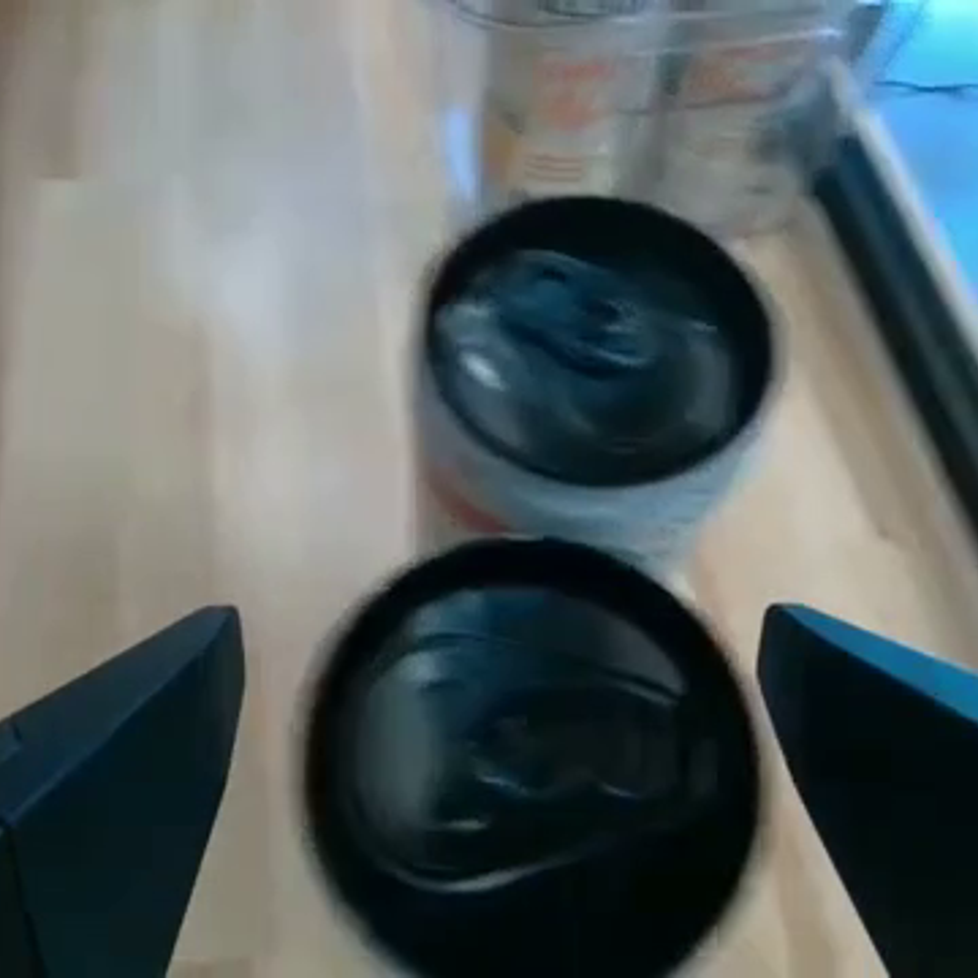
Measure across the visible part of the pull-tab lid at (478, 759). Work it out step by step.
Physical size: about 5.2 cm
Edge pixels: (305, 759), (753, 759)
Apparent size = 753 - 305 = 448 px
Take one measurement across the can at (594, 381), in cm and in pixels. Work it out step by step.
Physical size: about 5.1 cm
Edge pixels: (415, 360), (766, 402)
Apparent size = sqrt((766 - 415)^2 + (402 - 360)^2) = 354 px
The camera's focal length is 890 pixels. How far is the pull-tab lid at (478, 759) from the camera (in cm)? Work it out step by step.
Depth = focal length * physical size / apparent size = 890 * 5.2 / 448 = 10.3 cm
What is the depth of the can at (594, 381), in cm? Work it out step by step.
Depth = focal length * physical size / apparent size = 890 * 5.1 / 354 = 12.8 cm
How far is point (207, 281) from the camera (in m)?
0.344
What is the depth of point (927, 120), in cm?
168.3
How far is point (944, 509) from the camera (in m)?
0.297
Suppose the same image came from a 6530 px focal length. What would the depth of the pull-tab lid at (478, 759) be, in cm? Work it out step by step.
Depth = focal length * physical size / apparent size = 6530 * 5.2 / 448 = 75.8 cm
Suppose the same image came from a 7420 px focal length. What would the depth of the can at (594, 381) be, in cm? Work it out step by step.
Depth = focal length * physical size / apparent size = 7420 * 5.1 / 354 = 106.9 cm
